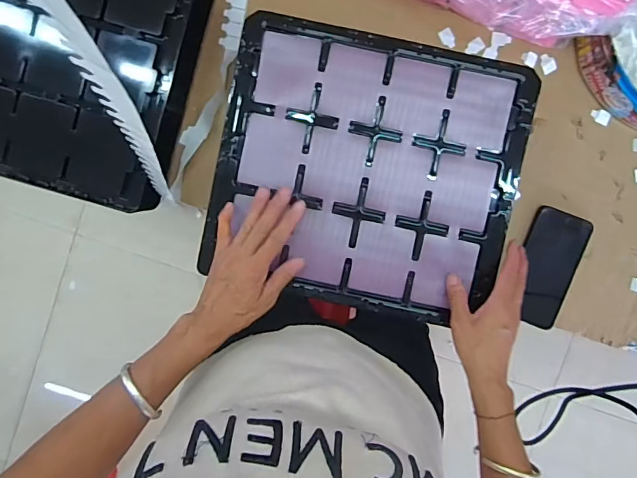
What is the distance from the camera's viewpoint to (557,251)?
615 millimetres

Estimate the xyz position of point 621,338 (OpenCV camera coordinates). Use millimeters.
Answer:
(439, 142, 635)

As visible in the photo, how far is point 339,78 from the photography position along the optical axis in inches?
21.32

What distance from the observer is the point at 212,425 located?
309mm

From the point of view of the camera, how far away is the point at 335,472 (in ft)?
0.960

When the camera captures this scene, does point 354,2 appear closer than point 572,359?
Yes

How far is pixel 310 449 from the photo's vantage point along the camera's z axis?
303 millimetres

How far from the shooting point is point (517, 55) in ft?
1.922

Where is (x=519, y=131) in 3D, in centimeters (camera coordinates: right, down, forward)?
(25.1, -13.5, 52.7)

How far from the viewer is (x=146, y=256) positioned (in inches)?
62.01

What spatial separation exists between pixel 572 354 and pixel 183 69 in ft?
4.429

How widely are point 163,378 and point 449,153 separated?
1.335ft

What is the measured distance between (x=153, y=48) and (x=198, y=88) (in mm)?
87

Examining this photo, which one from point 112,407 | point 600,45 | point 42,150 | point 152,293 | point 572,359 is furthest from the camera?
point 152,293

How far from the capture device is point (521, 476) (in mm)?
463

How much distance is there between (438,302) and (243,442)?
342mm

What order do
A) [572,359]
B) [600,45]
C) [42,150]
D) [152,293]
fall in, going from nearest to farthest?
1. [600,45]
2. [42,150]
3. [572,359]
4. [152,293]

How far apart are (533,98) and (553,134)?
118mm

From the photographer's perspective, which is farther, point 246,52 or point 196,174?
point 196,174

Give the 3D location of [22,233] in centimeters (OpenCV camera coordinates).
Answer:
(-108.2, -3.5, 175.4)

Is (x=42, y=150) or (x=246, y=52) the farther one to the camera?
(x=42, y=150)

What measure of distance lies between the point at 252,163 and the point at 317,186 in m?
0.088

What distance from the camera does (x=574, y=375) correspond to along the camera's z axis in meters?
1.353
